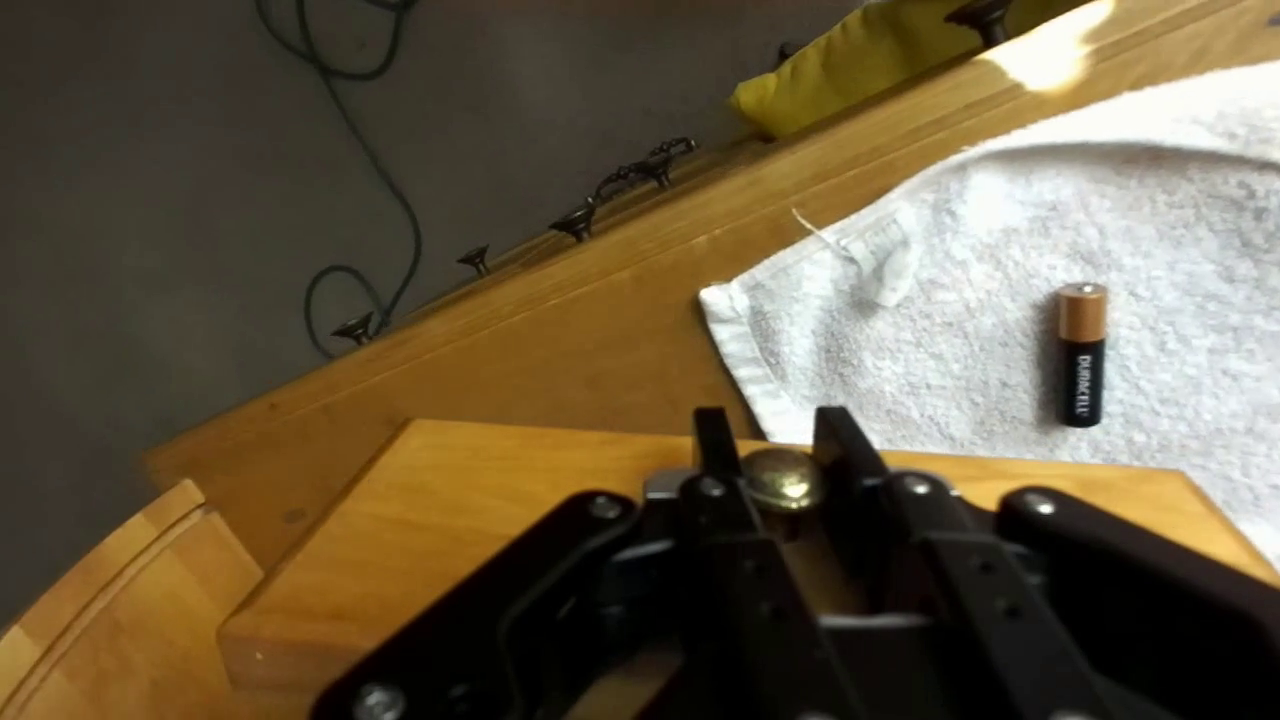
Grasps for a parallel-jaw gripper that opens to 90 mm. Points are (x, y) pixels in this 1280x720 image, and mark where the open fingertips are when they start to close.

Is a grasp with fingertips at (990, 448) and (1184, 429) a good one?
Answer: No

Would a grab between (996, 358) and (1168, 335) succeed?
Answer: Yes

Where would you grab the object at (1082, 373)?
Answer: [[1019, 355], [1140, 347]]

